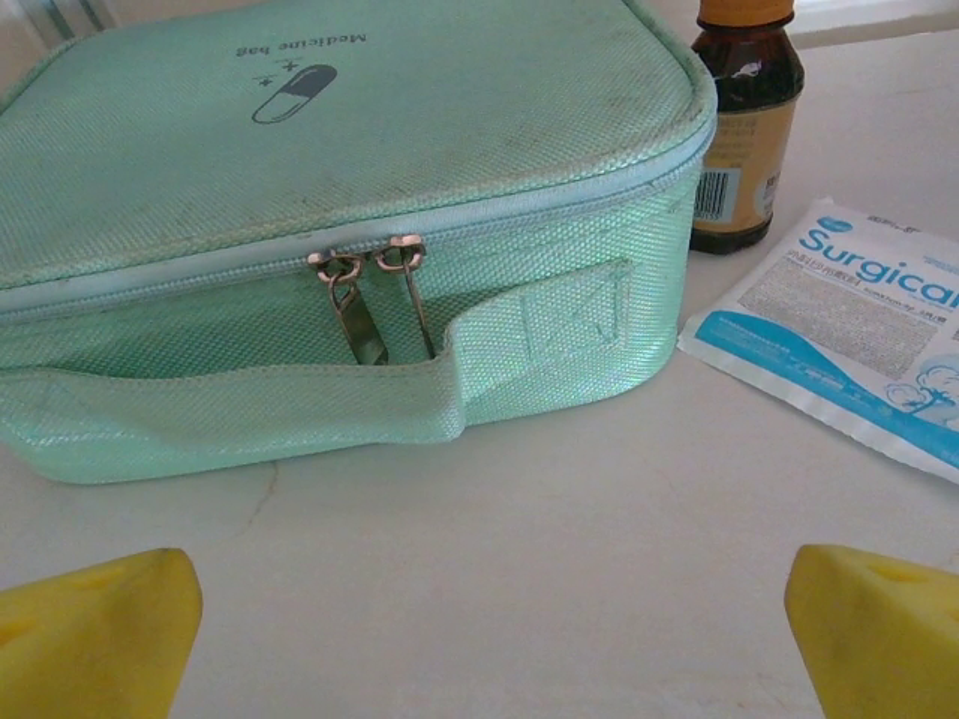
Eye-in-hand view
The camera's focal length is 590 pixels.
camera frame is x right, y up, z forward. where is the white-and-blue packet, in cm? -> (12.3, 1.3, 20.0)
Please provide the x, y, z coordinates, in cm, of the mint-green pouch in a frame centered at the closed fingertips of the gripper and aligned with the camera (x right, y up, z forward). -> (-4.1, 10.1, 8.0)
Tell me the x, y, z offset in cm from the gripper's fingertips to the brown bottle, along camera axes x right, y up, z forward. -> (9.0, 11.5, 10.5)
